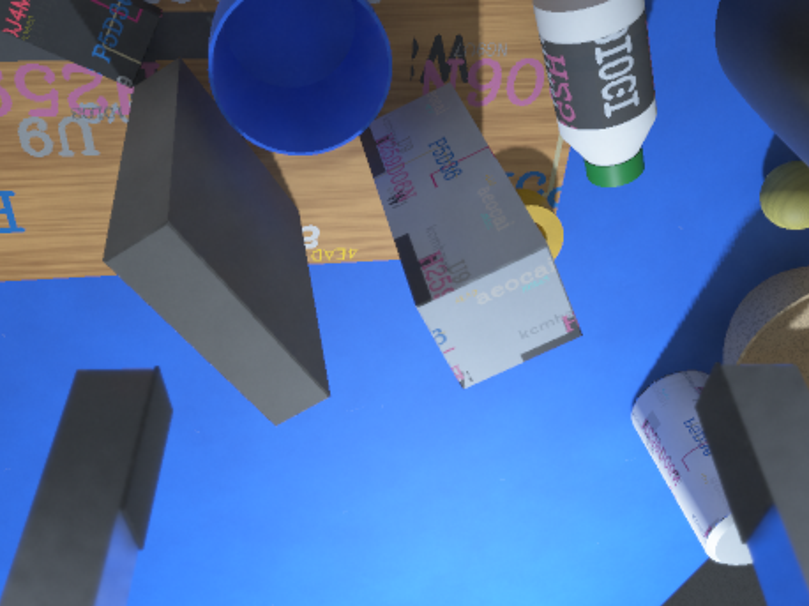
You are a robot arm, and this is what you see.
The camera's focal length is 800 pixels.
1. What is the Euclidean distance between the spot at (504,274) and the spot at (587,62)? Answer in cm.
13.0
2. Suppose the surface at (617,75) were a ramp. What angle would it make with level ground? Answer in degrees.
1
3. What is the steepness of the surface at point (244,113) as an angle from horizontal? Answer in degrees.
87
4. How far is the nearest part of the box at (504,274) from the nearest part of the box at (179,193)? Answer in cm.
4.8
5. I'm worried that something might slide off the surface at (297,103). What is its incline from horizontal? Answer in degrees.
80
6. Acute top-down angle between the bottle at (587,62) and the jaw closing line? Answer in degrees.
71
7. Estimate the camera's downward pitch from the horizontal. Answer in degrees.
51
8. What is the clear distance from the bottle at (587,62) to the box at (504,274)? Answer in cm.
4.0
